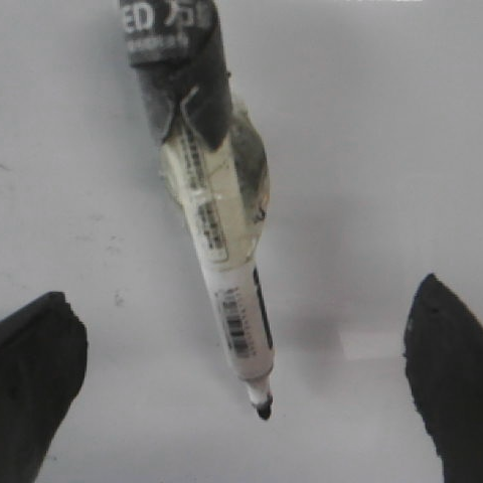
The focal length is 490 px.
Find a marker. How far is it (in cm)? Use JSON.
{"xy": [212, 155], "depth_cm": 11.7}
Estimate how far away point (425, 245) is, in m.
0.161
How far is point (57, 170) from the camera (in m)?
0.143
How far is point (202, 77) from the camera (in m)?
0.108
